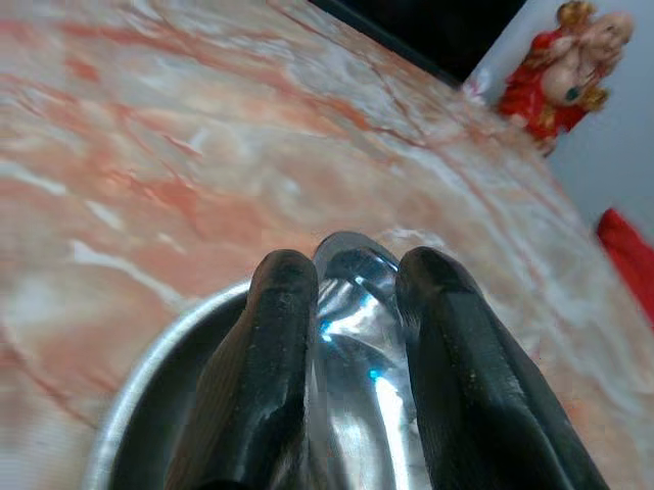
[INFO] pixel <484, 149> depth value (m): 0.622
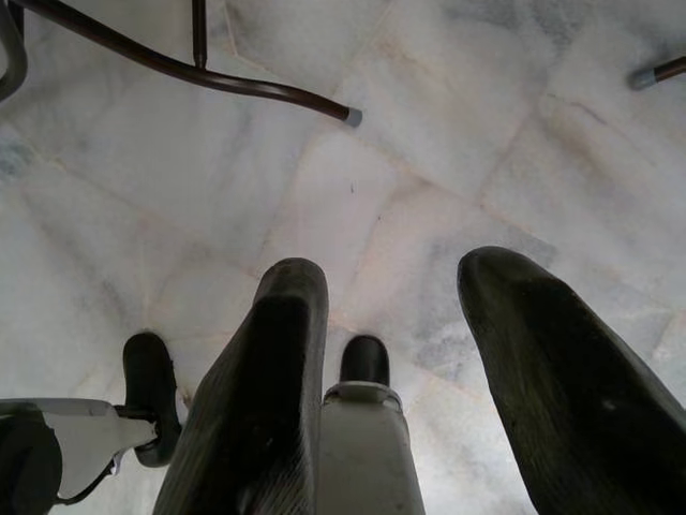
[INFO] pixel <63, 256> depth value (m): 0.683
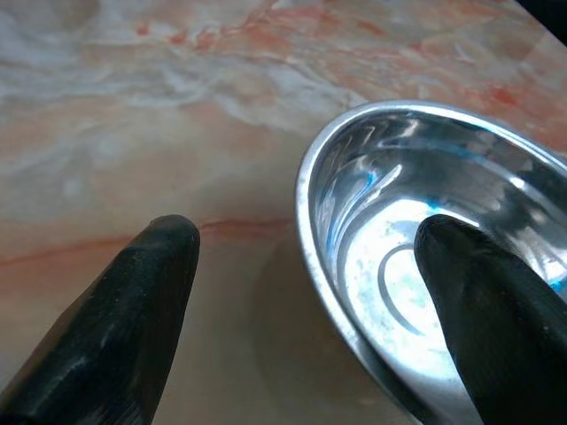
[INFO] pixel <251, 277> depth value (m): 0.146
